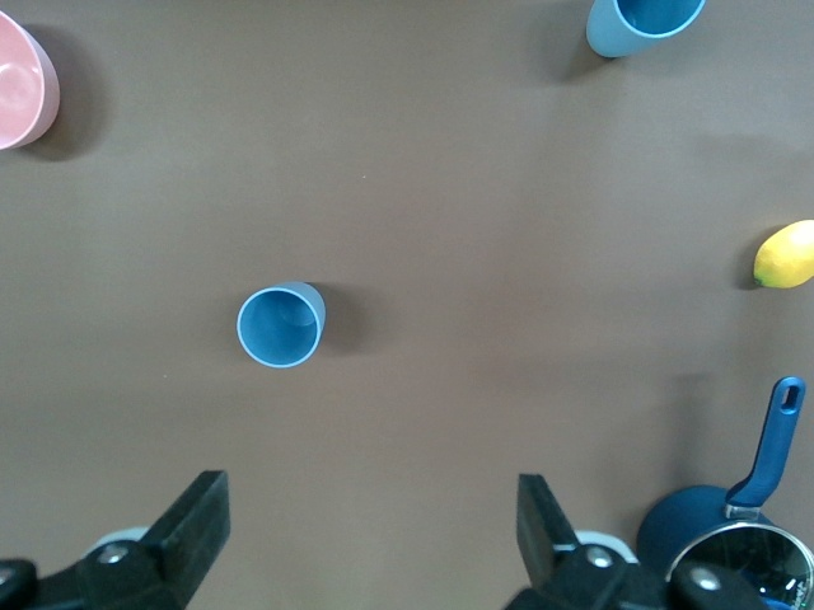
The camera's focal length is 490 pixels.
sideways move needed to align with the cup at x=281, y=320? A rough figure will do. Left by 13cm.
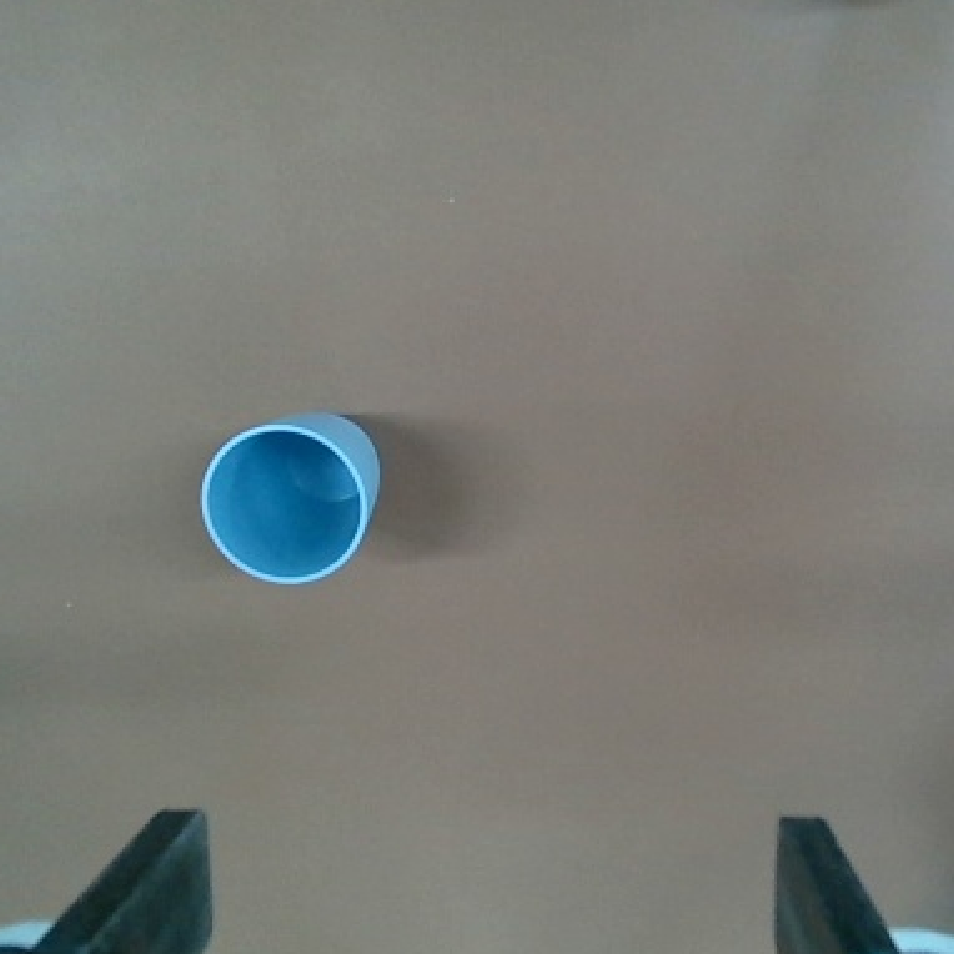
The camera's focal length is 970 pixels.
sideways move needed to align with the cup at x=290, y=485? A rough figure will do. Left by 14cm.
